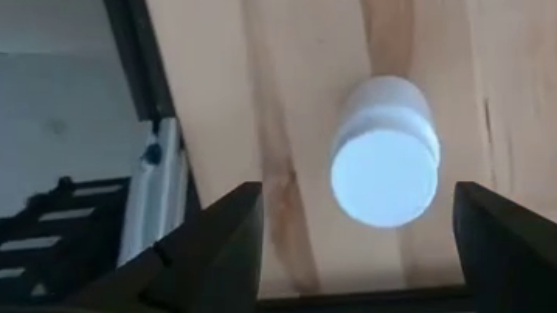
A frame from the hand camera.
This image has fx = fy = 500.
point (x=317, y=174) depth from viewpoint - 242 mm
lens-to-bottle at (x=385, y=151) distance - 160 mm
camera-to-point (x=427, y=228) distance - 239 mm
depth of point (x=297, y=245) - 259 mm
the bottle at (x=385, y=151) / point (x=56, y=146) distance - 1169 mm
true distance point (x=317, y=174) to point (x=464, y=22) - 96 mm
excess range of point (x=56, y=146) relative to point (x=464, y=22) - 995 mm
